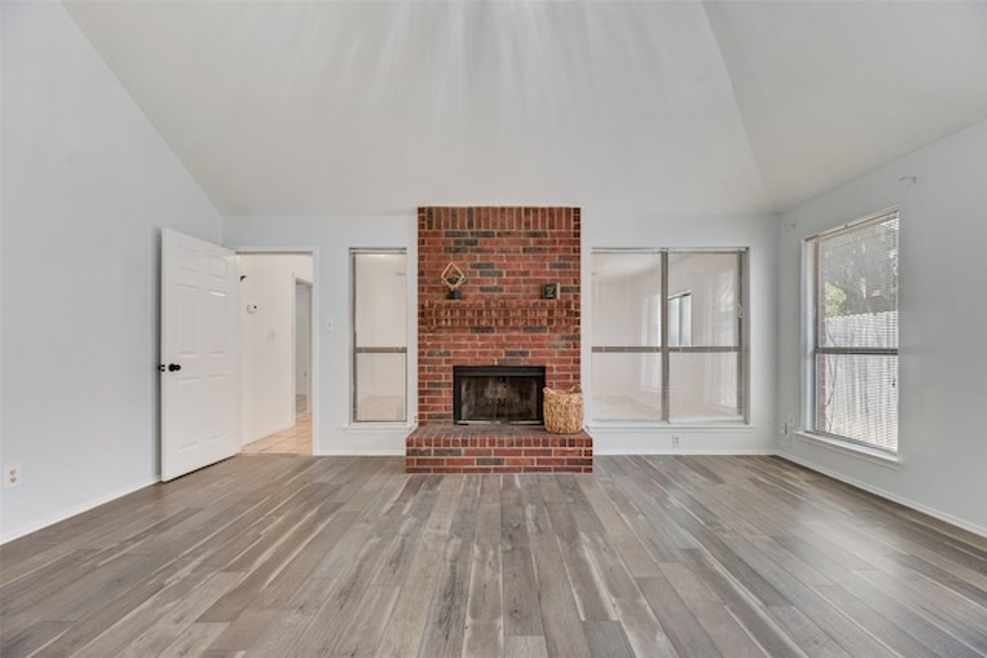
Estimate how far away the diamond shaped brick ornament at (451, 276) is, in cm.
424.2
